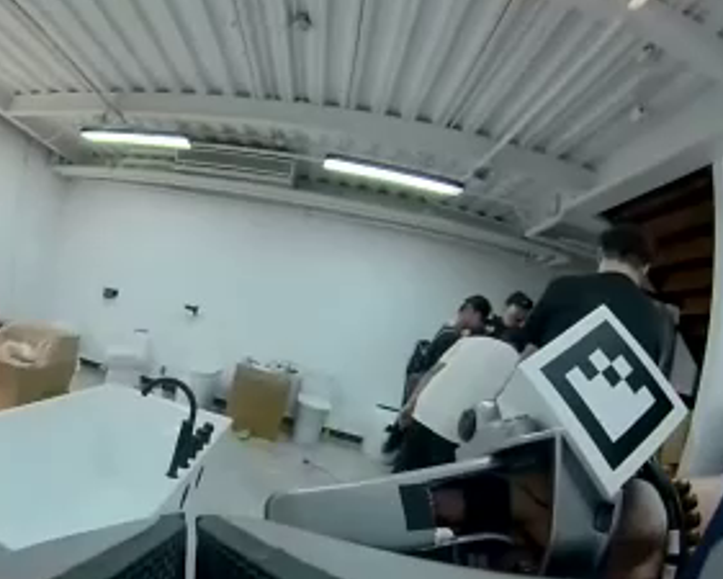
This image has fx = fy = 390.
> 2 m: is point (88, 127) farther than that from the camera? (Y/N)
Y.
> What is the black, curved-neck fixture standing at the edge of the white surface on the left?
faucet
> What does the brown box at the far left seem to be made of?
cardboard
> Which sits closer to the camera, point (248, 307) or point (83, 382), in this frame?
point (83, 382)
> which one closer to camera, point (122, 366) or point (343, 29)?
point (343, 29)
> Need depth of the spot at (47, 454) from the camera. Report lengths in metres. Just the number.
0.83
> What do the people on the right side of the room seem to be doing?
working together, some bending over
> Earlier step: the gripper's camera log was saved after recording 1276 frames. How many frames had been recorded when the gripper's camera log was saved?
1276 frames
